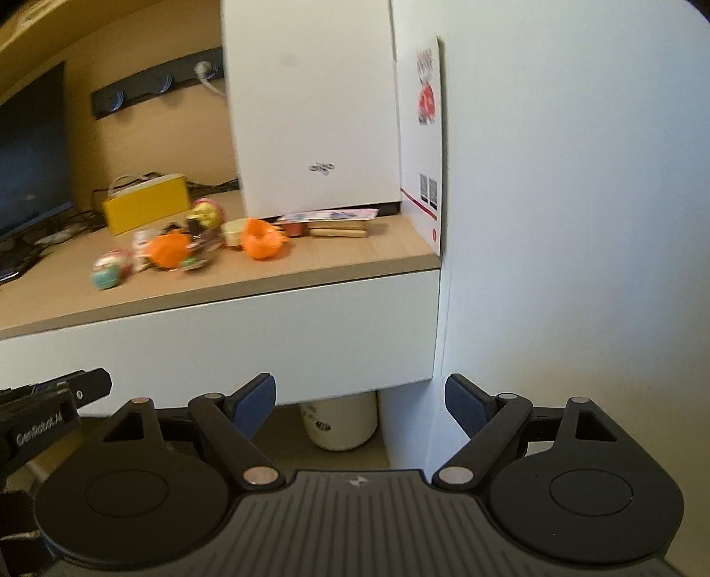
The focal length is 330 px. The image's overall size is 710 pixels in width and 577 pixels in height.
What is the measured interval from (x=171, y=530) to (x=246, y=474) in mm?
20

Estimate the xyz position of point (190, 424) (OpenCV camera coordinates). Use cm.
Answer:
(-4.5, 2.8, 7.9)

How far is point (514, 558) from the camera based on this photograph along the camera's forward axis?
3.8 cm

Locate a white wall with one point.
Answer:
(577, 222)

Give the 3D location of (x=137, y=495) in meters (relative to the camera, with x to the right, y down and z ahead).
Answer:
(-0.043, 0.034, 0.047)

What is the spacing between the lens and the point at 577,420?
0.232 feet

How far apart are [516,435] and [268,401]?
0.275 feet

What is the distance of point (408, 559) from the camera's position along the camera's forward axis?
41 mm

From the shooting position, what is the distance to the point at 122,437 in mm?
66

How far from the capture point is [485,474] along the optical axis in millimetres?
58

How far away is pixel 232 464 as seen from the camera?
0.06 meters

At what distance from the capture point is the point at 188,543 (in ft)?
0.13

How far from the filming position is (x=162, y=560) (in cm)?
3.6

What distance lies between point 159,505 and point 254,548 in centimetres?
2.1

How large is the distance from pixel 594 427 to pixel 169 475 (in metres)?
0.10

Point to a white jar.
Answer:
(340, 422)
